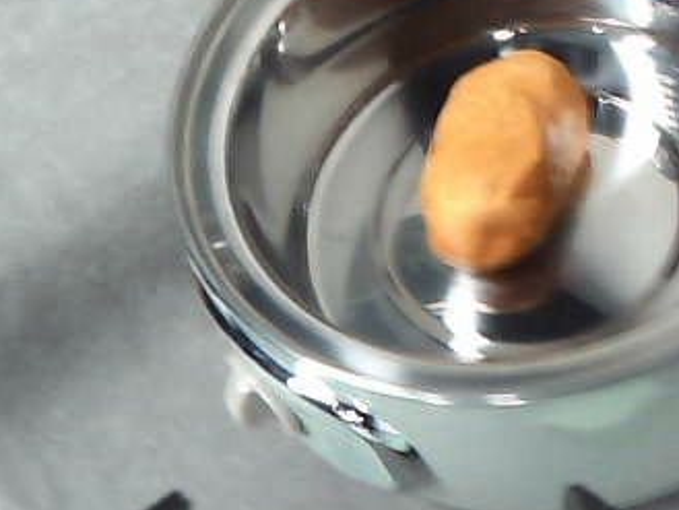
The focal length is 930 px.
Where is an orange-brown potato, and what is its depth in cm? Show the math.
Location: (508, 153)
Endpoints: (478, 272), (533, 49)
Size in the image = √((533 - 478)² + (272 - 49)²) = 230 px
Physical size ≈ 8.8 cm
Depth = focal length · physical size / size in the image = 930 · 8.8 / 230 = 35.6 cm
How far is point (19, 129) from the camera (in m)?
0.560
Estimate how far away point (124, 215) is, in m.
0.508
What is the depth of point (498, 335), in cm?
38.4
